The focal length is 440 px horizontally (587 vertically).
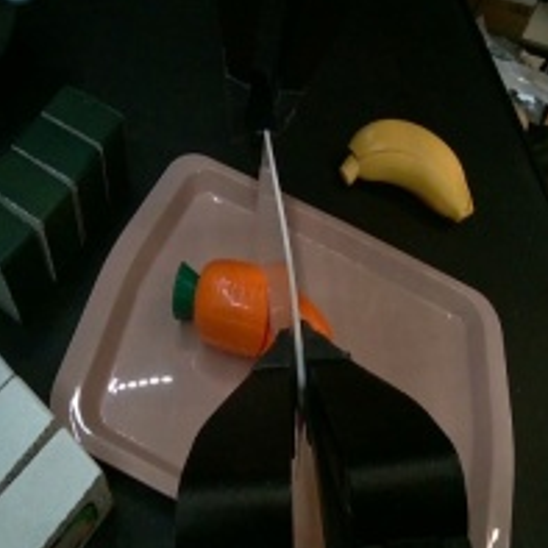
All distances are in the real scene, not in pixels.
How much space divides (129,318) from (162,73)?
0.18 m

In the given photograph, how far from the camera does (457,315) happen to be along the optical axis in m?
0.29

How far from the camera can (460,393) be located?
0.860 feet

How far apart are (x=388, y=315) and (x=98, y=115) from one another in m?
0.20

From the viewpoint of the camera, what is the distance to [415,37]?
464 mm

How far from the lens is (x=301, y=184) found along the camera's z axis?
12.93 inches

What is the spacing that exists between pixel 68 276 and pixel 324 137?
0.21m

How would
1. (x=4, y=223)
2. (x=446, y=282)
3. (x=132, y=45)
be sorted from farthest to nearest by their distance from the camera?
(x=132, y=45) > (x=446, y=282) > (x=4, y=223)

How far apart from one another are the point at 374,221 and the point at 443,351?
0.295 ft

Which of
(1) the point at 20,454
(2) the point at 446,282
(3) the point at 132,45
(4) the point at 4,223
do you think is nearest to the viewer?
(1) the point at 20,454

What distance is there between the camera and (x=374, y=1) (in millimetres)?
484

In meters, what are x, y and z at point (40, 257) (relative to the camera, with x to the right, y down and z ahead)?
(-0.122, -0.006, 0.231)

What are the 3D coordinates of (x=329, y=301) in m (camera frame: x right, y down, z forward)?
(0.035, 0.013, 0.277)

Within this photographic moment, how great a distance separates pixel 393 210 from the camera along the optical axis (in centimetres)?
33.3

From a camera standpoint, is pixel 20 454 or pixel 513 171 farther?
pixel 513 171

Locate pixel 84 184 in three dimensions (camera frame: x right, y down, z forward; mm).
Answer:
(-105, -37, 247)

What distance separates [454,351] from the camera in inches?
10.87

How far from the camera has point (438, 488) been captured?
0.234 ft

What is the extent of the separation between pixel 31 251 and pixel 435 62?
0.40m

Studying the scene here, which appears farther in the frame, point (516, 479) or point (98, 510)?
point (516, 479)

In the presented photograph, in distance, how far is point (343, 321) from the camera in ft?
0.89

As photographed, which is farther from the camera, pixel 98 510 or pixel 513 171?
pixel 513 171

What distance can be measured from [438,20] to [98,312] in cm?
44.5
